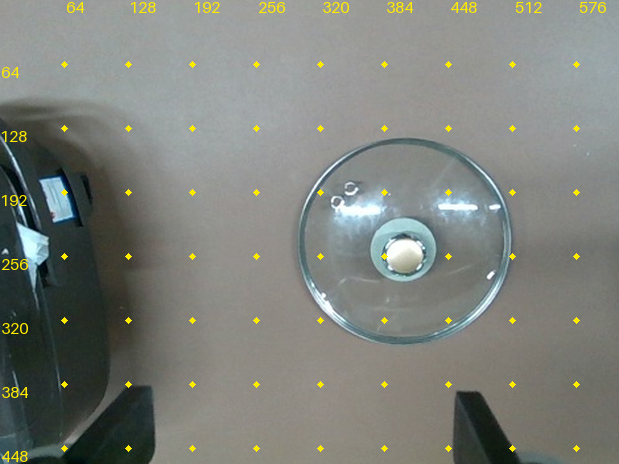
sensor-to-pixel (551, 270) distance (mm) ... 568
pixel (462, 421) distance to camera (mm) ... 143
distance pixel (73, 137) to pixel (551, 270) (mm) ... 571
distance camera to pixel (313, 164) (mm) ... 578
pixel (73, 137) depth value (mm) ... 604
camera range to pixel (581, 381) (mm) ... 585
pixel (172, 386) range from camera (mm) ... 647
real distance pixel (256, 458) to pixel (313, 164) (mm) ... 377
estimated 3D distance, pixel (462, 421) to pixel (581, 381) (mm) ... 536
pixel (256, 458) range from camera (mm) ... 651
